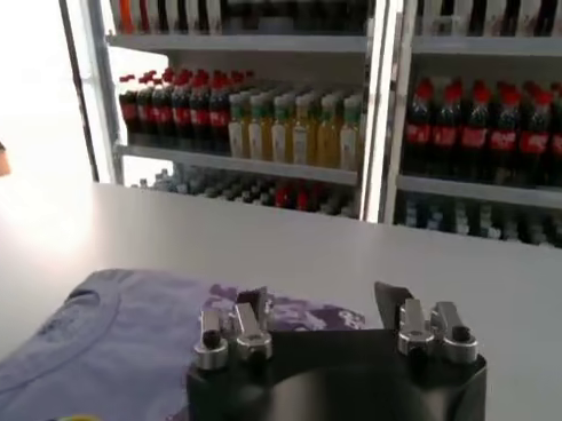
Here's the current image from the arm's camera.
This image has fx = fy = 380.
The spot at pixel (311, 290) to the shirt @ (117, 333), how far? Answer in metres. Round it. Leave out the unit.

0.20

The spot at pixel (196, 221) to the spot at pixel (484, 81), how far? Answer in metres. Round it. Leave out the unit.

1.03

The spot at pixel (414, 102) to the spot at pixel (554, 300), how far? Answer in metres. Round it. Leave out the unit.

0.70

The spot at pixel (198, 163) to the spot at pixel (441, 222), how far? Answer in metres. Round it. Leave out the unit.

0.80

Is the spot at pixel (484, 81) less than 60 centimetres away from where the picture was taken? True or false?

false

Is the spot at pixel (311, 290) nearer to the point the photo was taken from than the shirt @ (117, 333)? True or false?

false

